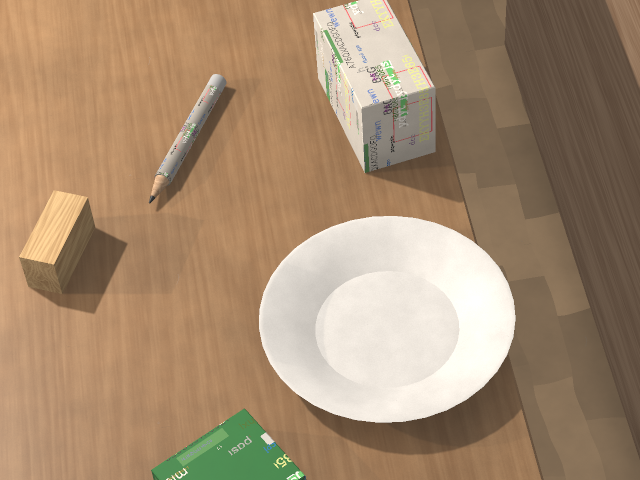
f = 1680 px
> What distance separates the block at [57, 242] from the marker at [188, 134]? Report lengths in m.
0.16 metres
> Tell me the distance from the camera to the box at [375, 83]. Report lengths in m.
1.31 metres
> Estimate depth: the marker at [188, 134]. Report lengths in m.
1.38 metres
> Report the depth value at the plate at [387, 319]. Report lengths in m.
1.26 metres
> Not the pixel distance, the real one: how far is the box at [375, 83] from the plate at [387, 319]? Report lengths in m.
0.19 metres
